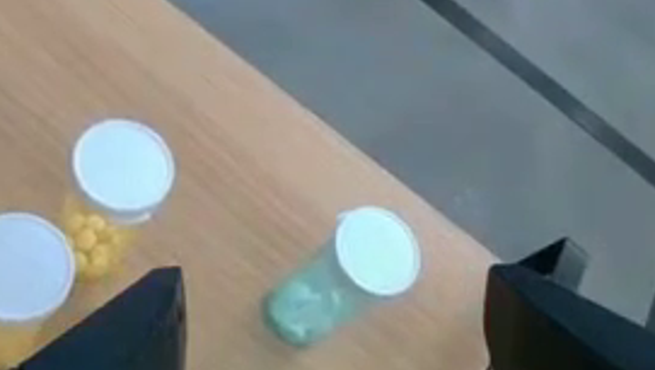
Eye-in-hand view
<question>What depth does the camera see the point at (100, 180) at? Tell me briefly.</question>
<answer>The point at (100, 180) sits about 19.2 cm away.</answer>
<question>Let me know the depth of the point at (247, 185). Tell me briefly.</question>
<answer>Approximately 28.5 cm.</answer>
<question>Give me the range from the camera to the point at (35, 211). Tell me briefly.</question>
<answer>Approximately 24.7 cm.</answer>
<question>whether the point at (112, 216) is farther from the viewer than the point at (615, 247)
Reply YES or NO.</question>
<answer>NO</answer>
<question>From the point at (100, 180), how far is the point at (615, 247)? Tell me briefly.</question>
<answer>About 176.5 cm, straight-line.</answer>
